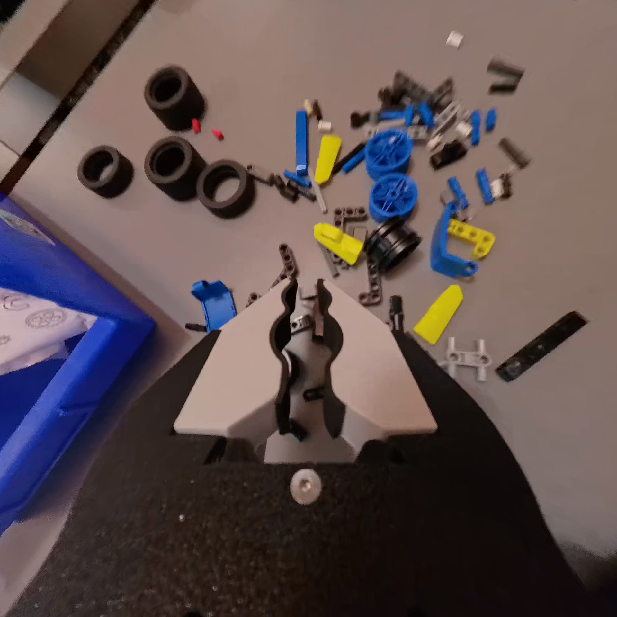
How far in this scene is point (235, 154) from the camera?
21.5 centimetres

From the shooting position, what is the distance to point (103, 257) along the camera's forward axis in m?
0.222

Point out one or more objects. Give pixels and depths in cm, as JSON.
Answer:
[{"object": "grey connector", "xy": [465, 359], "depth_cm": 15.3}, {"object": "long black beam", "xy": [540, 345], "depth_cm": 14.7}, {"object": "printed paper bag", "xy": [30, 327], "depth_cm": 16.6}, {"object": "blue bin", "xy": [67, 334], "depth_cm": 17.3}, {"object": "small blue panel", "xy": [215, 302], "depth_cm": 19.3}]

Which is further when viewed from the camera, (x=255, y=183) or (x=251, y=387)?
(x=255, y=183)

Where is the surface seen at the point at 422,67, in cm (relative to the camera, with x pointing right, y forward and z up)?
(8.7, 19.8, 18.4)

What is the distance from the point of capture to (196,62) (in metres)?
0.240

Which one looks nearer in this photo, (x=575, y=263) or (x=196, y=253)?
(x=575, y=263)

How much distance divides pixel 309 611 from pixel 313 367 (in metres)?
0.138

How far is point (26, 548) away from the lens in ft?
0.626

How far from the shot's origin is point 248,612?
3.7 centimetres

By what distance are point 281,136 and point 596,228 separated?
0.223 metres

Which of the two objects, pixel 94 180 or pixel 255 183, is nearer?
pixel 255 183

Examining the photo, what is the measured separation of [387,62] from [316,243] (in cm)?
15.7

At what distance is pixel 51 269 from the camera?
6.08 inches

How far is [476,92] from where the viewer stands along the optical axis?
0.611 feet

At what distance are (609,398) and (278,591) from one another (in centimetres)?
19.8

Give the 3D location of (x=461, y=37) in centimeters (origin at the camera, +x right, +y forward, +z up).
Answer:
(11.6, 19.6, 20.5)

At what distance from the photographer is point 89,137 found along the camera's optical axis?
0.816ft
